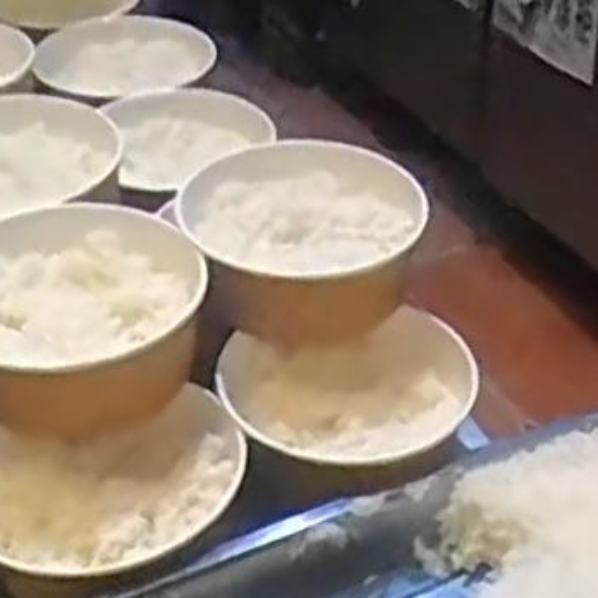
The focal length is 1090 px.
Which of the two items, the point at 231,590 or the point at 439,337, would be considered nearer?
the point at 231,590

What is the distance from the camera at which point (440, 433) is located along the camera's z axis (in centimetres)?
67.4

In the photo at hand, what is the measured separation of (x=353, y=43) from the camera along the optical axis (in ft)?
7.423

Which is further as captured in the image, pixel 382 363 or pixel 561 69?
pixel 561 69

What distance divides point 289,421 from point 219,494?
0.211 feet

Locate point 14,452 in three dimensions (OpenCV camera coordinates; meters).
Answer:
(-0.165, 0.090, 0.650)

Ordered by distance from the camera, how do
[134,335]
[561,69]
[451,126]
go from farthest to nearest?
1. [451,126]
2. [561,69]
3. [134,335]

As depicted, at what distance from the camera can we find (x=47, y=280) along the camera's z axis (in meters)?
0.697

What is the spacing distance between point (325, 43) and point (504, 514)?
1791 millimetres

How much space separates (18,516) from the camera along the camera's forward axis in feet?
2.029

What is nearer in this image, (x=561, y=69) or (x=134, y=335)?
(x=134, y=335)

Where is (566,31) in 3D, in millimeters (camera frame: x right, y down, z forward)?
(427, -425, 1762)

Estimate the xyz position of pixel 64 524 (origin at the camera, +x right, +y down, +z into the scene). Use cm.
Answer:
(-13.1, 12.7, 61.6)

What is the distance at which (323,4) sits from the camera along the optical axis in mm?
2224

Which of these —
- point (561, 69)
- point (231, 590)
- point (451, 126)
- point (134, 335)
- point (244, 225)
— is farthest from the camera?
point (451, 126)

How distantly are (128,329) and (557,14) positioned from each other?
4.235 ft

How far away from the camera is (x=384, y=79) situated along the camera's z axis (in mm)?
2257

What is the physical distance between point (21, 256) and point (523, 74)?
140.1 centimetres

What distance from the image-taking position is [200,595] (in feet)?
1.932

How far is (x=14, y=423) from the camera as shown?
0.646m

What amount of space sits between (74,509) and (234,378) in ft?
0.410

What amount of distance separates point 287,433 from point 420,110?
5.228ft

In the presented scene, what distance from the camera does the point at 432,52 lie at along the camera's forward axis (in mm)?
2081
